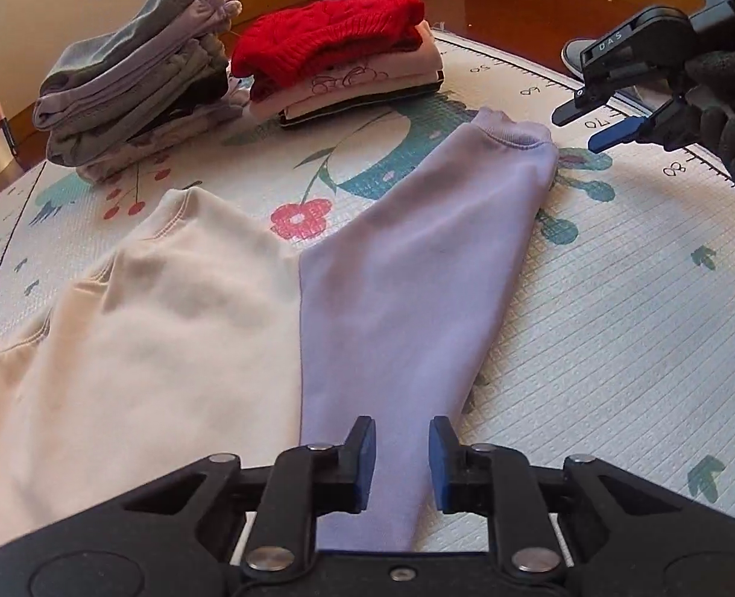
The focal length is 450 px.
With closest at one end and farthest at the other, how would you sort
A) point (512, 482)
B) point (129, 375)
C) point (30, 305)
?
1. point (512, 482)
2. point (129, 375)
3. point (30, 305)

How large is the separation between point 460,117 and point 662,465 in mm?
378

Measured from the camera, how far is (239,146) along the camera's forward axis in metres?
0.50

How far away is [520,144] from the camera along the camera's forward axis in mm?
344

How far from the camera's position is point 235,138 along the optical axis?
1.693ft

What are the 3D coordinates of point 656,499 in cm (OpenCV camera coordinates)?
(5.4, 3.8, 6.5)

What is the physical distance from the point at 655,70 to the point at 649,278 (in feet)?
0.45

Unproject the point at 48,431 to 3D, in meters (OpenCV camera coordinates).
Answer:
(-0.229, 0.089, 0.250)

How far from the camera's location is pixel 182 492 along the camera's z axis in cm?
8.1

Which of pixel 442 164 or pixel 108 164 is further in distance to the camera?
pixel 108 164

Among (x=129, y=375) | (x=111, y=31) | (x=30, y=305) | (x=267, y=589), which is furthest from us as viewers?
(x=111, y=31)

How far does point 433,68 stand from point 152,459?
43.9 cm

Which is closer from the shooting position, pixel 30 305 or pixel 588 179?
pixel 588 179

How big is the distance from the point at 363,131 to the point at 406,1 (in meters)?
0.15

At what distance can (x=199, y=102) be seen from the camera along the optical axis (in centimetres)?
50.9

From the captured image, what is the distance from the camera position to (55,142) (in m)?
0.44

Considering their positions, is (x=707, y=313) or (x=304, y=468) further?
(x=707, y=313)

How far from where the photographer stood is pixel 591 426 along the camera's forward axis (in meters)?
0.20

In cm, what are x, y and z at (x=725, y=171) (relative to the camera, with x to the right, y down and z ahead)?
(32.7, -12.5, 30.6)

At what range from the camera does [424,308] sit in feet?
0.88

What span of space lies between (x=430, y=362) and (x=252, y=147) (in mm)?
362

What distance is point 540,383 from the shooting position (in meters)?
0.22

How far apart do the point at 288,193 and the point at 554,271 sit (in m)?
0.24
